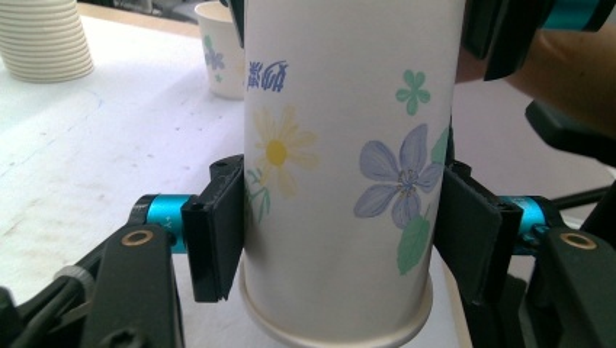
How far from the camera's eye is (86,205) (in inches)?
7.98

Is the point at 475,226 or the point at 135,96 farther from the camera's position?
the point at 135,96

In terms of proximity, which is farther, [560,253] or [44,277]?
[44,277]

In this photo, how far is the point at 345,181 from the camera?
7.2 centimetres

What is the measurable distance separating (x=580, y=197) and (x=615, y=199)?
0.827 metres

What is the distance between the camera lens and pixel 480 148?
1.295 m

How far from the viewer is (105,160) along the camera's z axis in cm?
23.7

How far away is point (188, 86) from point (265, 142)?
0.304m

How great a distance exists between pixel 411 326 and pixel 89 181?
0.227m

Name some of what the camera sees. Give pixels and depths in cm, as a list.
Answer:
- single cup (218, 50): 29.6 cm

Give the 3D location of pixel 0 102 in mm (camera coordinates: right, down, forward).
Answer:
(-267, -62, 272)

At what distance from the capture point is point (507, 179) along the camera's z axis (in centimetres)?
114.3

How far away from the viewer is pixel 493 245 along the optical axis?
0.214 ft

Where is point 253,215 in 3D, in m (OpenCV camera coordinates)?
(-0.015, 0.011, 0.086)

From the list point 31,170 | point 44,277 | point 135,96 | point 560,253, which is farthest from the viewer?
point 135,96

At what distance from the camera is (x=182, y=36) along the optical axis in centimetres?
45.1

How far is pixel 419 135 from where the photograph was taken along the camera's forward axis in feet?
0.229

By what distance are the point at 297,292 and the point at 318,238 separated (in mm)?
16
